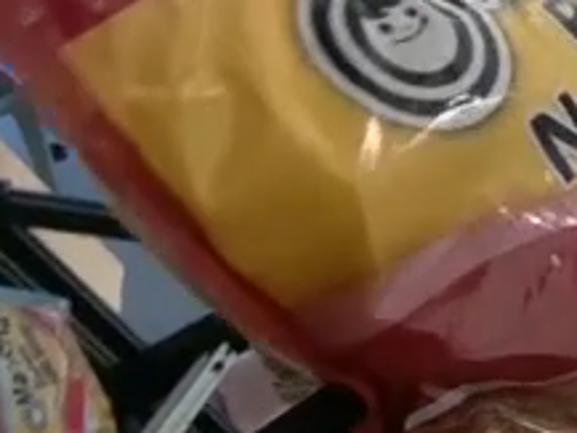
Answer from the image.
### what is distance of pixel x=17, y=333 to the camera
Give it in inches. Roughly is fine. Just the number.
27

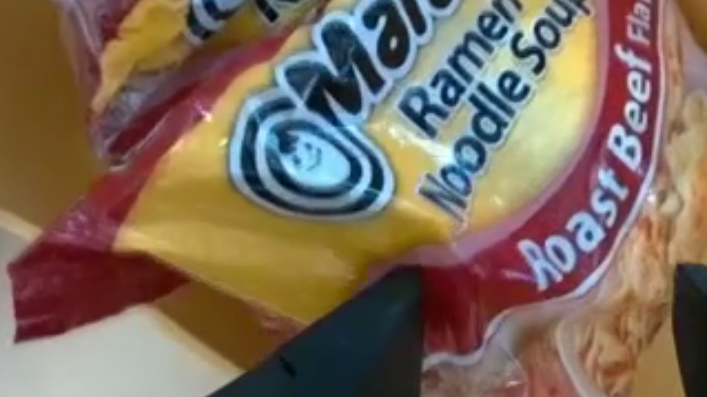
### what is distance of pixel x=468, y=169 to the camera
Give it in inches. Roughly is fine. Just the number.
5

